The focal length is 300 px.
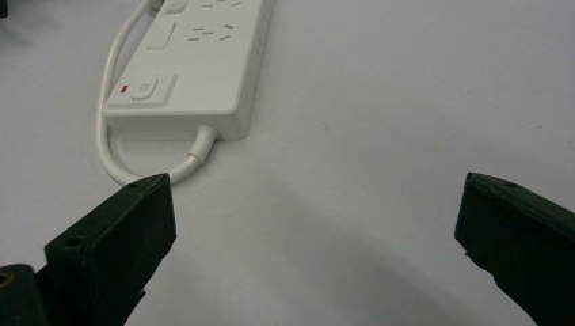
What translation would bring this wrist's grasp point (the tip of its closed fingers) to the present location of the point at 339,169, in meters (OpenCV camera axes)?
(0.021, -0.003, 0.052)

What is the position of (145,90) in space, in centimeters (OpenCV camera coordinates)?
(-8.6, -4.4, 17.9)

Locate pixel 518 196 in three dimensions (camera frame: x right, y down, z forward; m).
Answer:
(0.057, 0.008, 0.072)

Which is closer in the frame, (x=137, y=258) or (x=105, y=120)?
(x=137, y=258)

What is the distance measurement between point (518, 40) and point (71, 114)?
1.074ft

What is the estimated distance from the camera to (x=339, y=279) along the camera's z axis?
13.3 centimetres

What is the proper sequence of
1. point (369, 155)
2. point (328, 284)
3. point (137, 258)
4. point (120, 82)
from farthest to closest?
point (120, 82) → point (369, 155) → point (328, 284) → point (137, 258)

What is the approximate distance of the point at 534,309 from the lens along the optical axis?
0.223 ft

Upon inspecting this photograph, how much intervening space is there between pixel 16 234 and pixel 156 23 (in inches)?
6.60

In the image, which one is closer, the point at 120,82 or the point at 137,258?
the point at 137,258

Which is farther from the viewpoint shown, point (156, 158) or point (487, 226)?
point (156, 158)

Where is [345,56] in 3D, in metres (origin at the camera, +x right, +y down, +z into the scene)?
(0.043, -0.079, 0.218)

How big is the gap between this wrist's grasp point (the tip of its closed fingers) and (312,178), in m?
0.05

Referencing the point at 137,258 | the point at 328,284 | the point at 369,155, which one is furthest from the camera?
the point at 369,155

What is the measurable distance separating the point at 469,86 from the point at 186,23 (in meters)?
0.20

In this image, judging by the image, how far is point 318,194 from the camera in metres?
0.16

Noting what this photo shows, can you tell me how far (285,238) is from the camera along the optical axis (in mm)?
146

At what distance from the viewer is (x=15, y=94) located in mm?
237

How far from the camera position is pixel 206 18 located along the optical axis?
222 millimetres

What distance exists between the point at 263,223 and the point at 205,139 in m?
0.06

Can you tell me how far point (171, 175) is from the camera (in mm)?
163

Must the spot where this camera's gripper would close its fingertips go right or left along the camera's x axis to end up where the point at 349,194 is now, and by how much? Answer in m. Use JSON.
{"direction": "right", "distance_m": 0.024}

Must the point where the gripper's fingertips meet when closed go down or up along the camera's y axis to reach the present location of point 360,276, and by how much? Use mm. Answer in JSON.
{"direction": "down", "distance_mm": 45}

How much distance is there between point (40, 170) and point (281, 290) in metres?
0.17

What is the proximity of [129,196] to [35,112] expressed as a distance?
0.21 meters

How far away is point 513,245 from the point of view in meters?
0.07

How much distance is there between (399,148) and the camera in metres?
0.17
